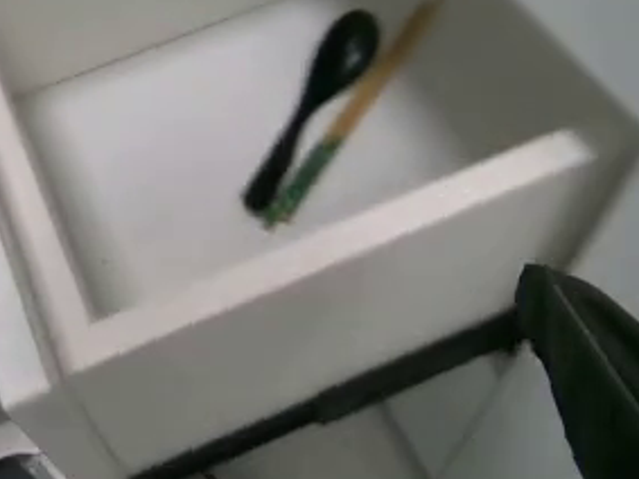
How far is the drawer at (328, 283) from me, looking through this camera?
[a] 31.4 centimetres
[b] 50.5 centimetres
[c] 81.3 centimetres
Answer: a
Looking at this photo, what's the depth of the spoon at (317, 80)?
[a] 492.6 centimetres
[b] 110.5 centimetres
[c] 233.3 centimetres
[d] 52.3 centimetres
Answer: d
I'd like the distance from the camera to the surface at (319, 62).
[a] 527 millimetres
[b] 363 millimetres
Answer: a
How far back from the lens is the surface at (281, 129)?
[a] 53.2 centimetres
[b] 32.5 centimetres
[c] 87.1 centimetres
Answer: a
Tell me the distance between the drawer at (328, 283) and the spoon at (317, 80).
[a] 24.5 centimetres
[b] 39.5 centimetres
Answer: a
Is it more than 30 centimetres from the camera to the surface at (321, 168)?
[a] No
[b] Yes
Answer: b
